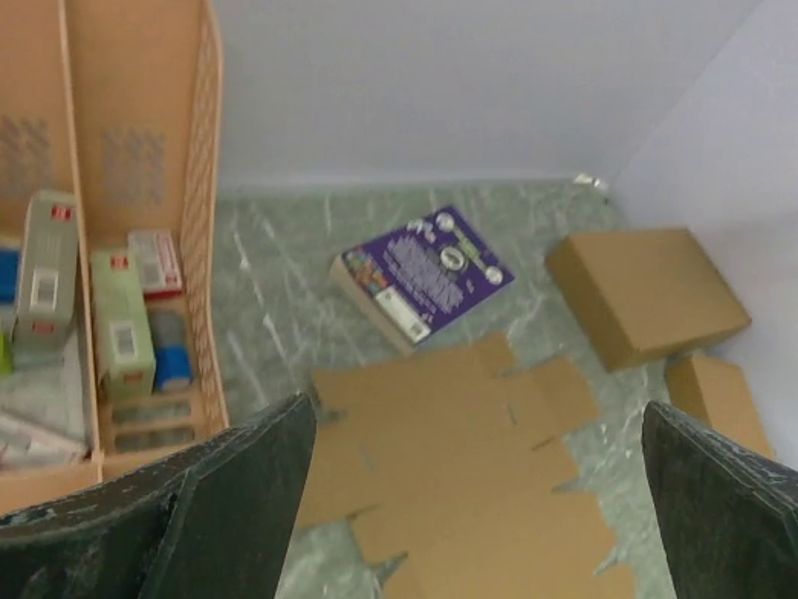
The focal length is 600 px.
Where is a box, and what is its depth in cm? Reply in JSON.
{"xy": [647, 295], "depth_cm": 78.8}
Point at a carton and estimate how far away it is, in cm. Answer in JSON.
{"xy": [49, 254], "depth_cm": 45.3}
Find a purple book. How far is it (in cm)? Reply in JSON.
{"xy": [430, 269], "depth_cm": 69.8}
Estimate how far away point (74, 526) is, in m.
0.068
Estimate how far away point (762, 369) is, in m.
0.882
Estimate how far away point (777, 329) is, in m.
0.854
